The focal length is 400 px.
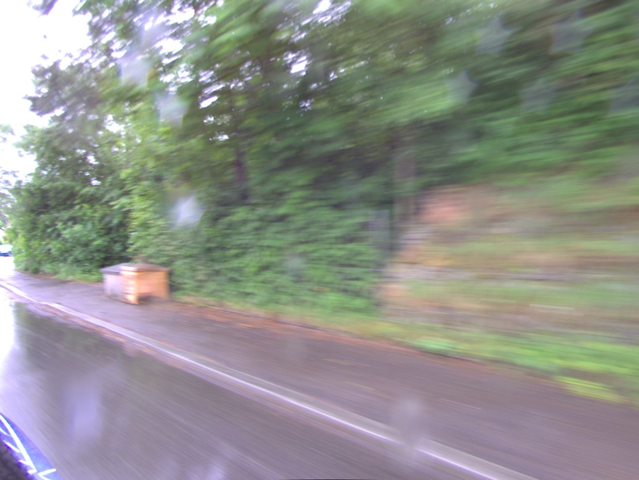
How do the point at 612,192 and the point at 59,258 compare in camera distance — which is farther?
the point at 59,258

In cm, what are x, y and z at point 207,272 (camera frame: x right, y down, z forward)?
(-246, 69, 886)

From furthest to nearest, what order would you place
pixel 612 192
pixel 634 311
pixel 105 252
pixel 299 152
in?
pixel 105 252, pixel 299 152, pixel 612 192, pixel 634 311

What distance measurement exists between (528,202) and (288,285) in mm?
4009

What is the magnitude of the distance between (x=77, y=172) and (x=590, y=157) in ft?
54.7

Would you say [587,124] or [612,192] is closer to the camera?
[612,192]

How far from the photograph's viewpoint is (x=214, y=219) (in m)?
8.85

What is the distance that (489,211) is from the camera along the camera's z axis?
4.98 metres

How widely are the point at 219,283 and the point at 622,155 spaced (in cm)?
724

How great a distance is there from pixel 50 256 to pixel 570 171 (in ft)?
63.4

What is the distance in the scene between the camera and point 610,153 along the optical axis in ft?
15.0

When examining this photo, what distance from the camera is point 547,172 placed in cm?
475

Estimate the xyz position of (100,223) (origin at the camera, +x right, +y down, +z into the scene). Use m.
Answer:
(-8.30, -0.60, 15.34)

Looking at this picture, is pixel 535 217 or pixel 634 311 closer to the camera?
pixel 634 311

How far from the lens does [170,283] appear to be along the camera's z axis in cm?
1033

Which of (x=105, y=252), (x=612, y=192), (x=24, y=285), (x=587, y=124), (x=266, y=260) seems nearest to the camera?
(x=612, y=192)

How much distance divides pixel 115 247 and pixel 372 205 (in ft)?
39.7

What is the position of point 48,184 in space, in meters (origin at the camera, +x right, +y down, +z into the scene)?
(-10.43, -2.07, 15.64)

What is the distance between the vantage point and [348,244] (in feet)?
20.2

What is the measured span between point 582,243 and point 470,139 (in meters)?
2.23

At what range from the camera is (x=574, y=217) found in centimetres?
430

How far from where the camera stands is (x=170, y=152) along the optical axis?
10.3 meters

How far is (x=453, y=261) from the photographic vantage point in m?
5.05
